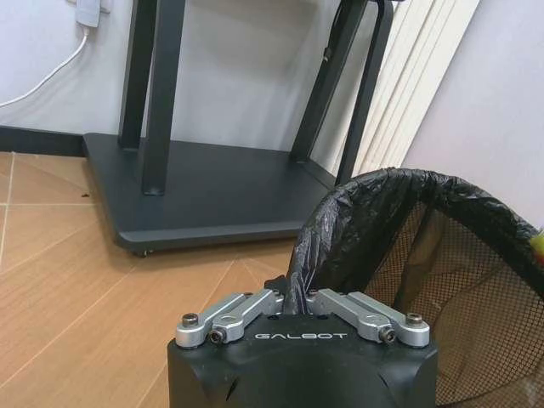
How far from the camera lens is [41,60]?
0.709 m

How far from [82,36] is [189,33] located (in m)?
0.238

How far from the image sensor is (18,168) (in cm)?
72.1

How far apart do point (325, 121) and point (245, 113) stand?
27.2cm

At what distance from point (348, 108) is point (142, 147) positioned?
0.616 m

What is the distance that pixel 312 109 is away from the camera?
1005mm

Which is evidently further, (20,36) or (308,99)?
(308,99)

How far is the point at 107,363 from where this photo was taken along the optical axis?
420mm

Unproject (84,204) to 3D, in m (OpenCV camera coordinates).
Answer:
(-0.392, -0.010, 0.689)

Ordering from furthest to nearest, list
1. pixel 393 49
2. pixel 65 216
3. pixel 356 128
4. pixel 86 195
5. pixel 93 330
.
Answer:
pixel 393 49 → pixel 356 128 → pixel 86 195 → pixel 65 216 → pixel 93 330

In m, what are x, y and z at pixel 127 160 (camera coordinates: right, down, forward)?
(-0.318, -0.107, 0.724)

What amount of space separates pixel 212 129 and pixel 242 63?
20.5 centimetres

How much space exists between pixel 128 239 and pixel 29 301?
5.97 inches

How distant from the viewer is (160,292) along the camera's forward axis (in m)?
0.545

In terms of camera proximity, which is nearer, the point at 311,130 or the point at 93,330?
the point at 93,330

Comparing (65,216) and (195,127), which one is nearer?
(65,216)

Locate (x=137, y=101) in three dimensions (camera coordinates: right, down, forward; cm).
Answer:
(-29.6, -23.4, 72.3)

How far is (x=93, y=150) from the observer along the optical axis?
2.336ft

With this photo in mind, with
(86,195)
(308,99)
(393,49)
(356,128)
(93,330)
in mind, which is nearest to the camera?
(93,330)

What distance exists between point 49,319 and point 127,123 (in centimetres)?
44.9

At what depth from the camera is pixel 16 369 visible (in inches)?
15.04

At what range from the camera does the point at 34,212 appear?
62.2 cm

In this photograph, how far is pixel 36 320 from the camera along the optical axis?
43.9cm
